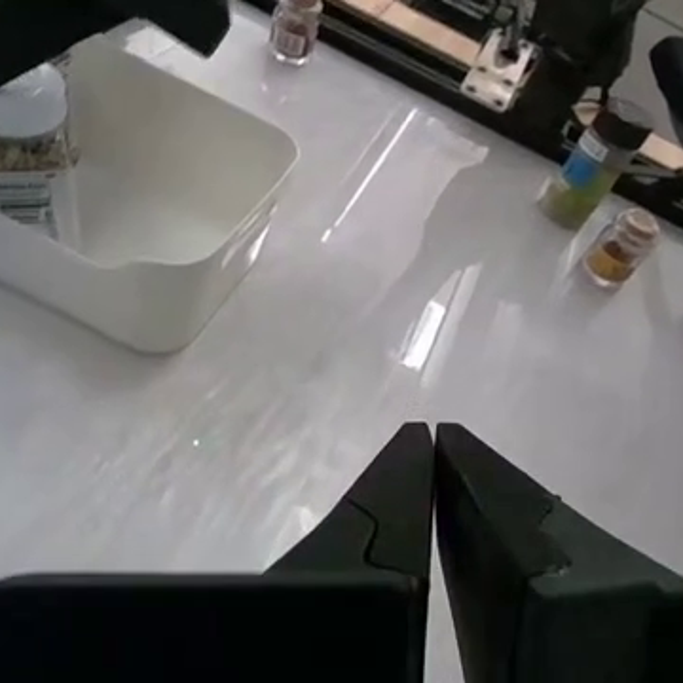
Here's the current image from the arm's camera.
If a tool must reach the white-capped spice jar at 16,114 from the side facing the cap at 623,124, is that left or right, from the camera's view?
right
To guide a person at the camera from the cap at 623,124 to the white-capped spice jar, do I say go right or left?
left
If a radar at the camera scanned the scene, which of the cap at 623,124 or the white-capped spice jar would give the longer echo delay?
the cap
